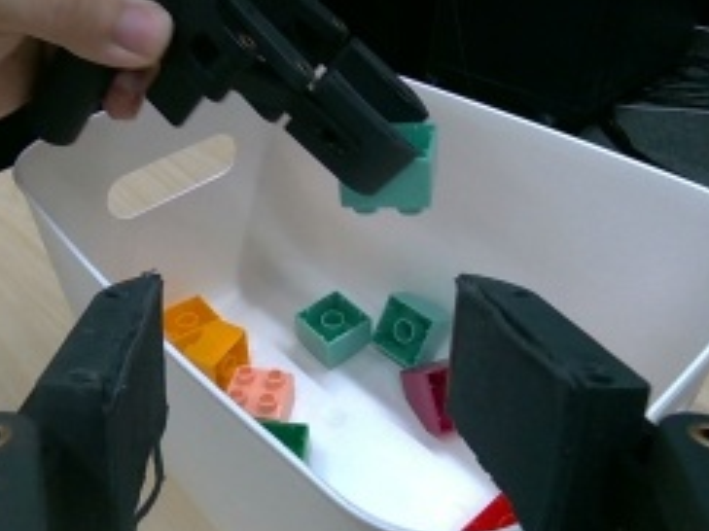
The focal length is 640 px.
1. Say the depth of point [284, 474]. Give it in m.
Along the camera's viewing axis, point [284, 474] is 0.158 m out.
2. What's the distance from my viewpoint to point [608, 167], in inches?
The estimated depth of point [608, 167] from the camera is 10.3 in.
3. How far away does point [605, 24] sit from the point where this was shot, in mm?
Point [605, 24] appears at a camera distance of 1599 mm.
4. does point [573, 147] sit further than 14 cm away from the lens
yes
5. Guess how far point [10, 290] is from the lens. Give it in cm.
Looking through the camera, point [10, 290] is about 41.4 cm away.
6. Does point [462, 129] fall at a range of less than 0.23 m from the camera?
no
